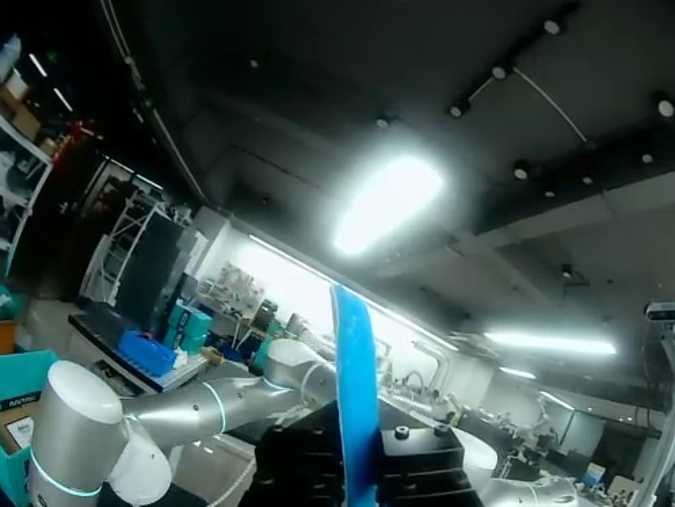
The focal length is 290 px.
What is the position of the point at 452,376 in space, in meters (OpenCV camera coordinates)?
(2.148, 2.275, 4.715)

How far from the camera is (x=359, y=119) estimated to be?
80.43 inches

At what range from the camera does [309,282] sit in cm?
492.0

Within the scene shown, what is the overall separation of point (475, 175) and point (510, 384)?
475.4cm

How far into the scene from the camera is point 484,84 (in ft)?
4.067

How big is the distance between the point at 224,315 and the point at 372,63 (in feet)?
13.846

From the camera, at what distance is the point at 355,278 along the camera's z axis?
4814 millimetres

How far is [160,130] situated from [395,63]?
283.6 cm

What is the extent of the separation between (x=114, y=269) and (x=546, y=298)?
16.729ft

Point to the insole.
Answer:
(354, 430)

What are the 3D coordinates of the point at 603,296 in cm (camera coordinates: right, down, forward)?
(257.8, 31.3, 185.8)

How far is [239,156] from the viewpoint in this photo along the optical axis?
11.165ft

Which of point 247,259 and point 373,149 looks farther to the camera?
point 247,259

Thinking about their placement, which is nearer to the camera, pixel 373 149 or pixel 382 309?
pixel 373 149

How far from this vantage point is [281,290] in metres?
4.809

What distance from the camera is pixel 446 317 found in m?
4.550

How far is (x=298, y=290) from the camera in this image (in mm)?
4854

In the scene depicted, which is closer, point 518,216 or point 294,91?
point 518,216
